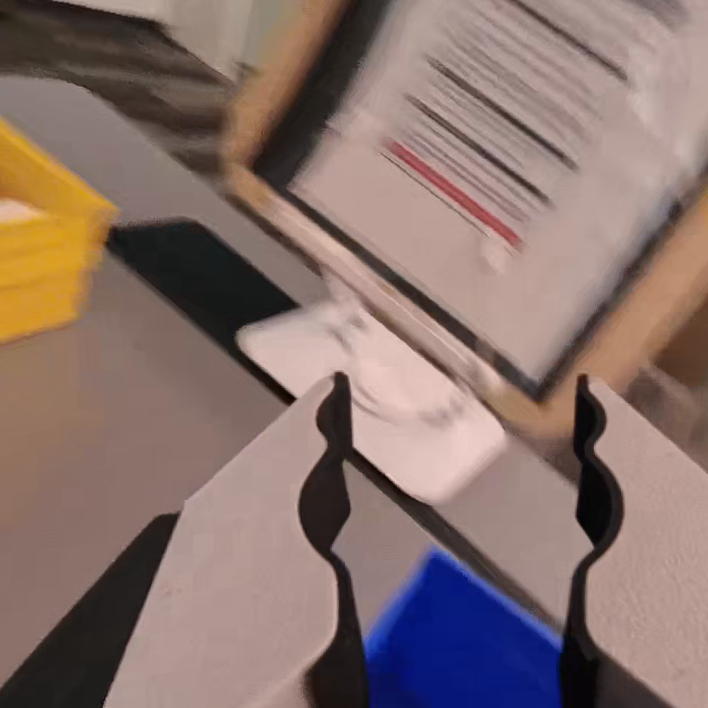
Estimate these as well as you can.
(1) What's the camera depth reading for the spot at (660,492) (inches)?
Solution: ~3 inches
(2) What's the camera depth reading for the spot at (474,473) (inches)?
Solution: ~21 inches
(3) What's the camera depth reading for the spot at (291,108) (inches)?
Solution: ~19 inches
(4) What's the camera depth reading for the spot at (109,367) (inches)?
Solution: ~19 inches
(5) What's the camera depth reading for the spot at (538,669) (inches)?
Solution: ~12 inches
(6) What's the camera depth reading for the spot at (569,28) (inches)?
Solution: ~15 inches
